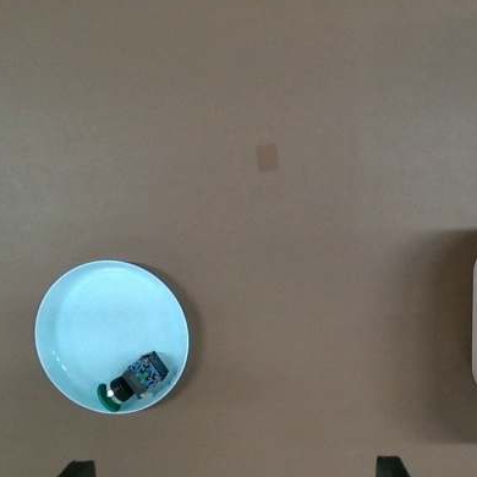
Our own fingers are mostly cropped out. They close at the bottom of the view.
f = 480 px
<question>How far do I shift left or right to line up with the blue plate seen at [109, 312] in inches? Format: JSON Use signs: + is right.</question>
<answer>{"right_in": -7.2}</answer>
<question>Depth reading at the blue plate in inches? Format: JSON</question>
<answer>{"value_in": 22.5}</answer>
